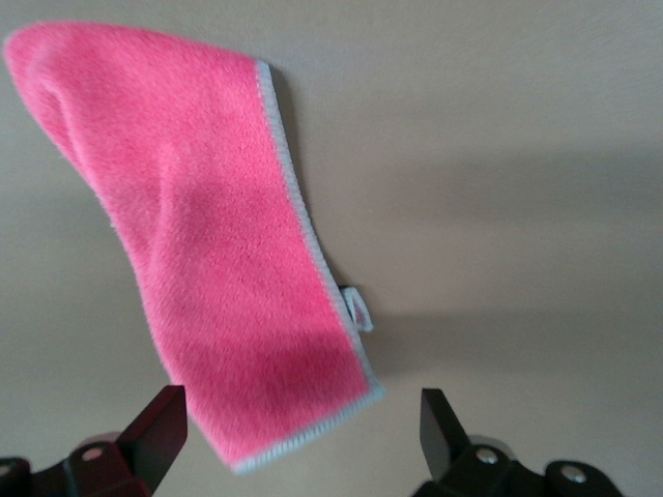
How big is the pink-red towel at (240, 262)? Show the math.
Physical size ≈ 20.8 cm
Edges: (115, 26), (328, 428)
Apparent size = √((328 - 115)² + (428 - 26)²) = 455 px
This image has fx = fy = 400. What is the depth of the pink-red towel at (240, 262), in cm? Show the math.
Depth = focal length × physical size / apparent size = 400 × 20.8 / 455 = 18.3 cm
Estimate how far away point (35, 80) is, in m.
0.182
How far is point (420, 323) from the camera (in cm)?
21.4
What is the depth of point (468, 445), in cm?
11.2
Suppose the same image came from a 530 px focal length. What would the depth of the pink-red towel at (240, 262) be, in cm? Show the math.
Depth = focal length × physical size / apparent size = 530 × 20.8 / 455 = 24.2 cm
